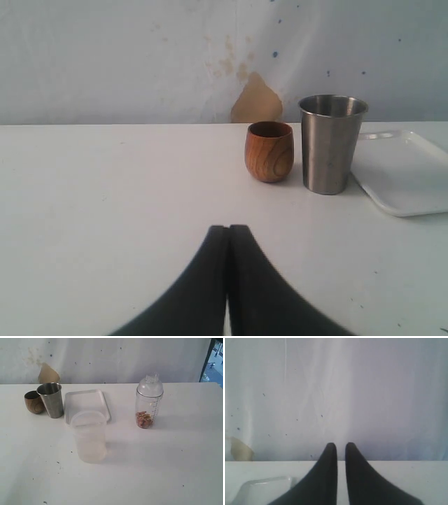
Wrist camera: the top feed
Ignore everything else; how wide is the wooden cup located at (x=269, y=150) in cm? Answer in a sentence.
The wooden cup located at (x=269, y=150) has a width of 6.9 centimeters.

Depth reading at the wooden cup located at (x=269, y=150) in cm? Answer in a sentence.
The wooden cup located at (x=269, y=150) lies at roughly 47.4 centimeters from the camera.

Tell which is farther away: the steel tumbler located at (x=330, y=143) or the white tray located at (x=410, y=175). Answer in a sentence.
Looking at the steel tumbler located at (x=330, y=143) and the white tray located at (x=410, y=175), the one further back is the white tray.

